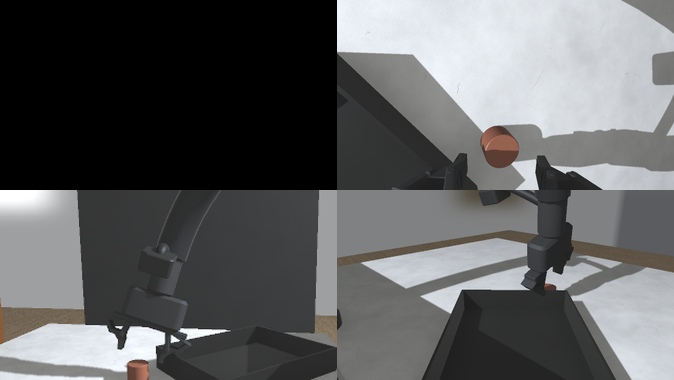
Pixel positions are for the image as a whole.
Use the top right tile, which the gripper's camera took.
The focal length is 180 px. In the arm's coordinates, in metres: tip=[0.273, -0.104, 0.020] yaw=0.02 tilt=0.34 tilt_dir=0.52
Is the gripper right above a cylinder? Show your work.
Cylinder: pixel (499, 146)
Where the gripper would land: (498, 156)
Gap right in the picture ~ 0.000 m
Gap up in the picture ~ 0.009 m
Picture right, in the arm's axes = (cos(yaw), sin(yaw)) = (cos(0.02), sin(0.02)) = (1.000, 0.020)
Picture up, in the arm's axes = (-sin(yaw), cos(yaw)) = (-0.020, 1.000)
Move = gap right * picture right + gap up * picture up = 0.000 * (1.000, 0.020) + 0.009 * (-0.020, 1.000) = (0.000, 0.009) m
Goal = tip + move = (0.273, -0.104) + (0.000, 0.009) = (0.273, -0.095) m
Distance to move = sqrt(0.000**2 + 0.009**2) = 0.009 m
Lined up (within 0.02 m)? 0.009 < 0.02, so yes
